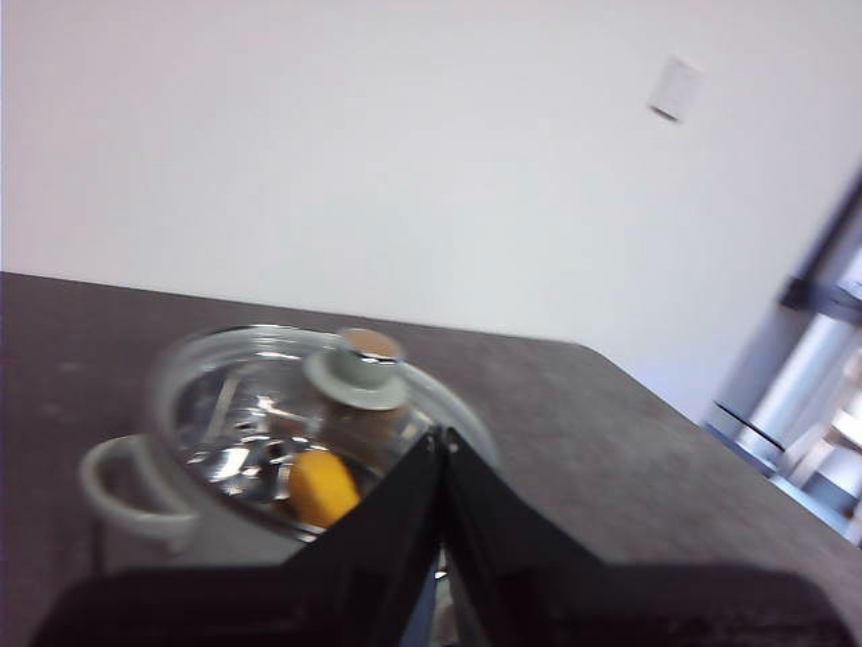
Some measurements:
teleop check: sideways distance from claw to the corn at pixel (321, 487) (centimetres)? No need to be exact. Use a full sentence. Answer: The side offset from the fingertips to the corn at pixel (321, 487) works out to 8 cm to the left.
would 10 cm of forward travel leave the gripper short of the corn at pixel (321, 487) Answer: yes
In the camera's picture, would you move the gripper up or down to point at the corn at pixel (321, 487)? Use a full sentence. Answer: In this camera frame, the fingers aim at the corn at pixel (321, 487) once they move down.
